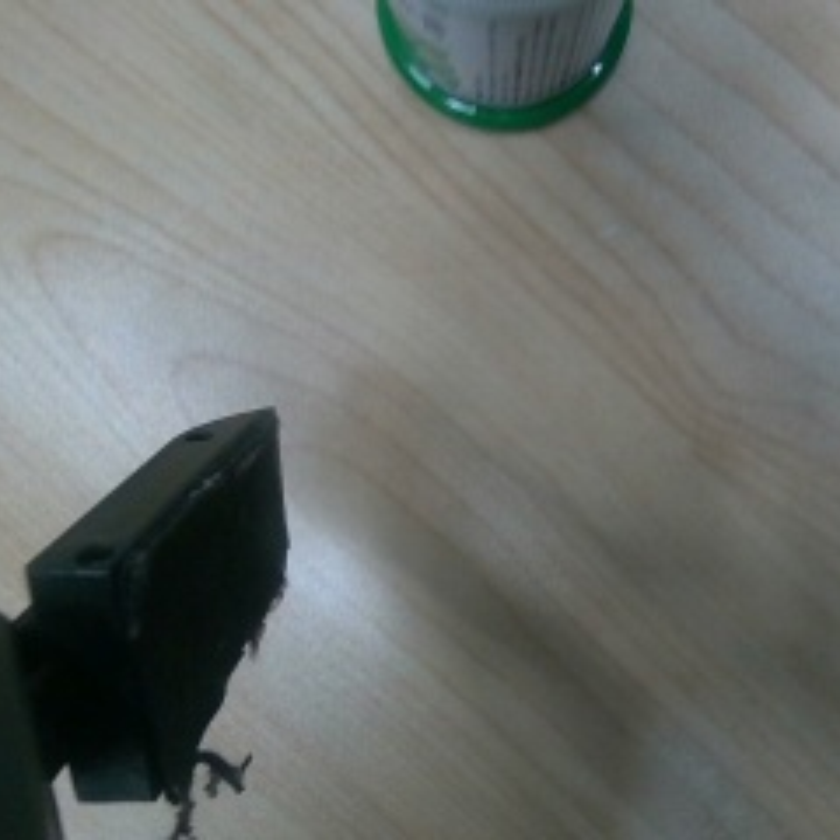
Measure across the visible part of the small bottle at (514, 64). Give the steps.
True span ≈ 3.4 cm
Endpoints: (397, 64), (614, 64)
Span in the image = 614 - 397 = 217 px
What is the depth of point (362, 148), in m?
0.12
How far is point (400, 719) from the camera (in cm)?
12.5
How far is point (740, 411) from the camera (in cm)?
12.4
